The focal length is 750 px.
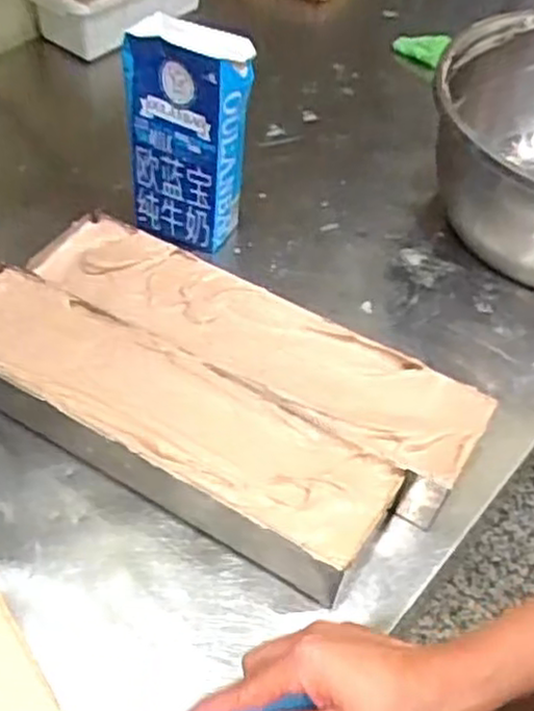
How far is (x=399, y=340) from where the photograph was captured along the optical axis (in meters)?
0.726

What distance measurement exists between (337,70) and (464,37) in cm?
26.8

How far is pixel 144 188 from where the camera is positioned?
0.770 metres

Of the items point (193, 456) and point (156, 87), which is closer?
point (193, 456)

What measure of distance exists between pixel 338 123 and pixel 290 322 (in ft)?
1.370

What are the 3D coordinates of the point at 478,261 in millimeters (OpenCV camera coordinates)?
(222, -95, 816)

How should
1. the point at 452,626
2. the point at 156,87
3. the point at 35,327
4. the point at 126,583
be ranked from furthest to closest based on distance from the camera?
1. the point at 452,626
2. the point at 156,87
3. the point at 35,327
4. the point at 126,583

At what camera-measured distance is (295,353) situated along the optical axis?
0.629 metres

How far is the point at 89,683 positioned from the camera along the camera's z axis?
488mm

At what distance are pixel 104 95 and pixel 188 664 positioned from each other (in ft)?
2.441

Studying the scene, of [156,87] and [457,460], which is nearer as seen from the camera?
[457,460]

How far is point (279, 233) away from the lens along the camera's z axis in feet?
2.670

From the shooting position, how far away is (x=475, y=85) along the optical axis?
868mm

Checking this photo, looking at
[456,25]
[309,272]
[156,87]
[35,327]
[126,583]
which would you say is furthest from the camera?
[456,25]

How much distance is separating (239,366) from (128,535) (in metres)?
0.162

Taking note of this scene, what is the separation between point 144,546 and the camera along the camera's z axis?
21.84 inches

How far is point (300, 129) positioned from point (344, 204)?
15.3 centimetres

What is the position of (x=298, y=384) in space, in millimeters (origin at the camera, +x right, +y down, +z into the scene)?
(25, 25, 607)

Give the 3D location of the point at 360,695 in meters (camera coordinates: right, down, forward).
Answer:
(0.048, 0.173, 0.361)

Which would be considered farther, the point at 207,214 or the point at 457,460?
the point at 207,214

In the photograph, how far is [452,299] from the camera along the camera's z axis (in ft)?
2.519

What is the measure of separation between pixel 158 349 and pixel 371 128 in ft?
1.655

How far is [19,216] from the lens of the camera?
81.7 centimetres
